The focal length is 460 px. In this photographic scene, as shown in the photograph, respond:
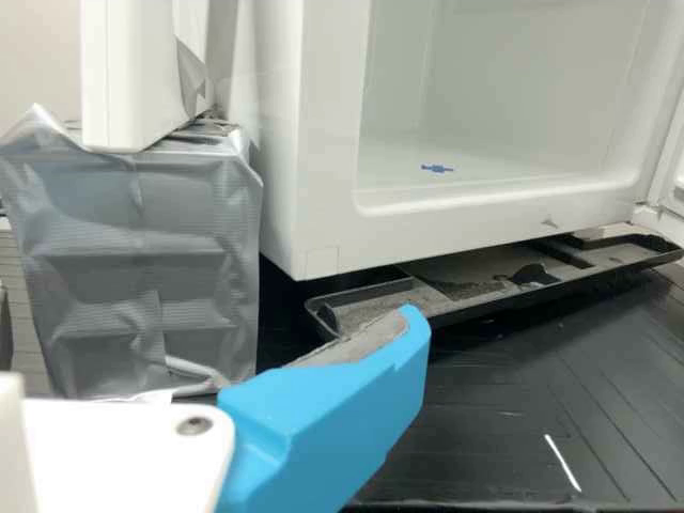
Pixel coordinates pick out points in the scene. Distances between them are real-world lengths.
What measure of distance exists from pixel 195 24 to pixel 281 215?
0.15 meters

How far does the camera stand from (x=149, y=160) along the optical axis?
17.4 cm

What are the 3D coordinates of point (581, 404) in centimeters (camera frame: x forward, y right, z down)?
(22.5, 11.2, 7.1)

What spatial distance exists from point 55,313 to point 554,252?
0.33m

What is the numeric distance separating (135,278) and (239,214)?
50 millimetres

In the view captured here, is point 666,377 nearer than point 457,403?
No

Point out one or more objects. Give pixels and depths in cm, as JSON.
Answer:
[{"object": "black tray", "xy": [492, 294], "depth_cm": 27.0}]

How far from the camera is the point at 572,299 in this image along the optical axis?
0.33 metres

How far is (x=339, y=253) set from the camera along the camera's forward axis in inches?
9.59

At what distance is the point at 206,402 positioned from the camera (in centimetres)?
21.4

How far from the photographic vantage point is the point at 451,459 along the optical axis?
189 millimetres

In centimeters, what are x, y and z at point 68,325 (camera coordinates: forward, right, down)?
(19.2, -11.3, 2.8)

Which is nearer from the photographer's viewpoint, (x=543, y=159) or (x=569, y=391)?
(x=569, y=391)

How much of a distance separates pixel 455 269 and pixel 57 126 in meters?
0.23

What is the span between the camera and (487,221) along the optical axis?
300mm

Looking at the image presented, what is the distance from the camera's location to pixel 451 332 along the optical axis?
0.28 meters

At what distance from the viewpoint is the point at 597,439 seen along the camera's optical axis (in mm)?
203
